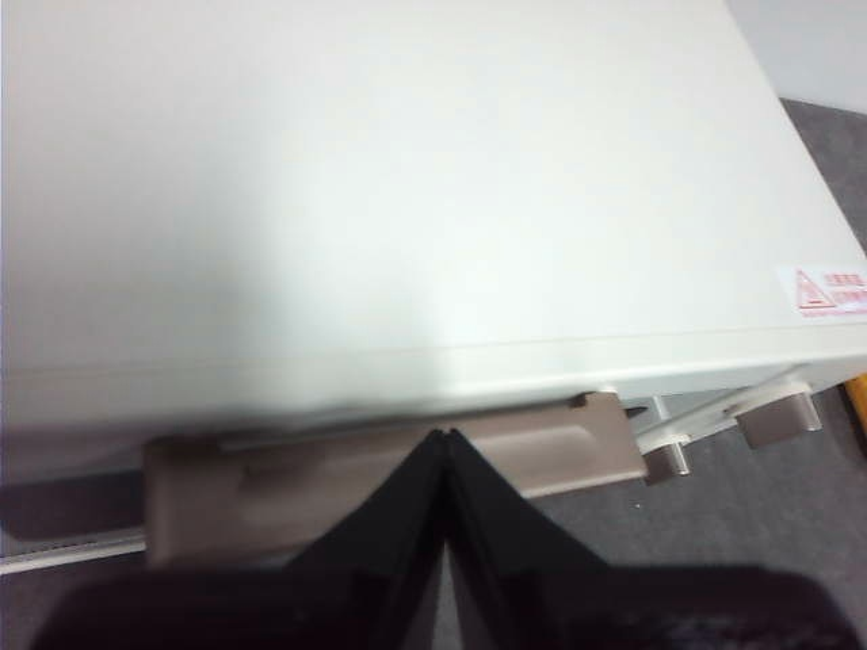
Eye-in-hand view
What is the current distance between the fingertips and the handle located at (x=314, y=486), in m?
0.041 metres.
